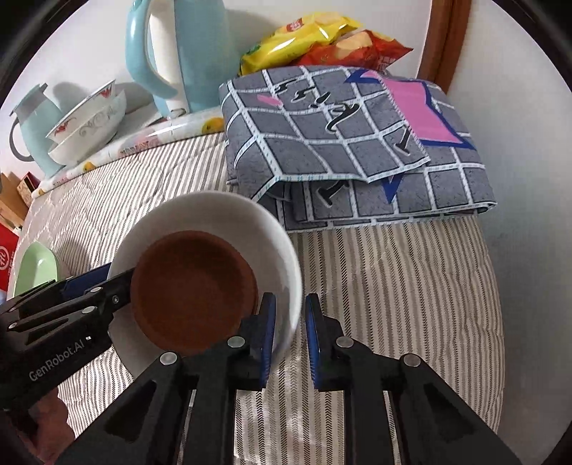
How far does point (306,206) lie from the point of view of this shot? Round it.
about 7 inches
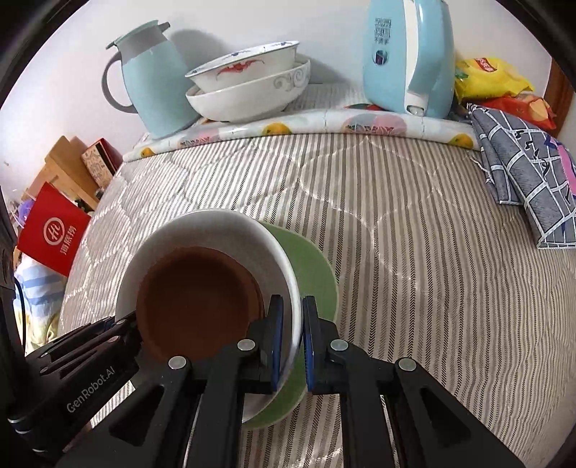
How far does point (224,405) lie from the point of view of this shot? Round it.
about 2 inches
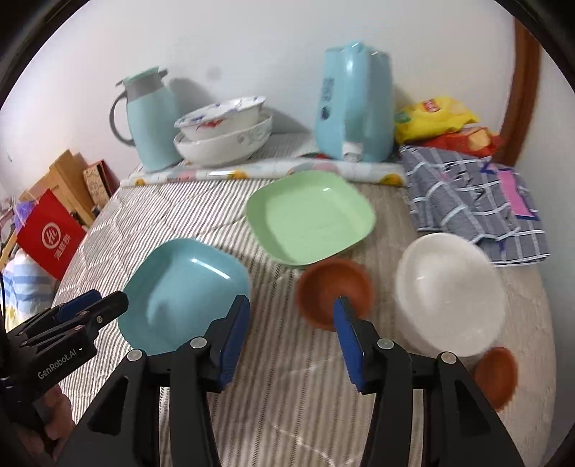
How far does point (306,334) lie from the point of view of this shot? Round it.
about 8 inches
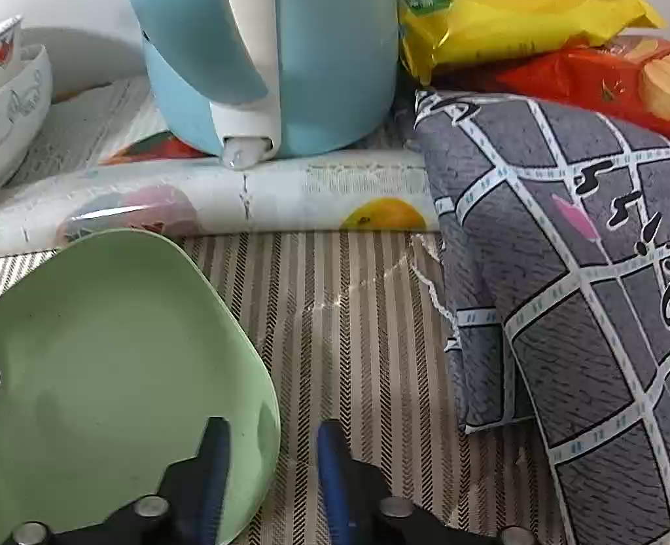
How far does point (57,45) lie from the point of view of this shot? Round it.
about 10 inches
